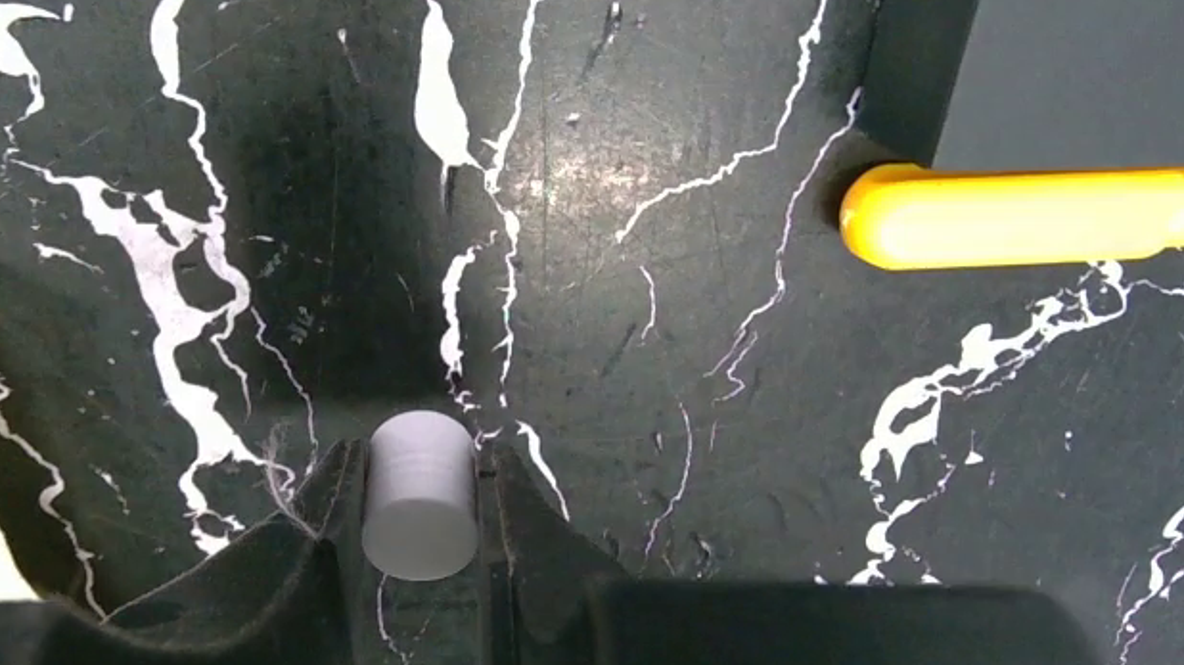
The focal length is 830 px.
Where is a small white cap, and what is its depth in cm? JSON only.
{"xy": [418, 537], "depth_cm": 13.0}
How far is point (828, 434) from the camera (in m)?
0.185
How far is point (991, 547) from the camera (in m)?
0.209
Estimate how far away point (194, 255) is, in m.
0.150
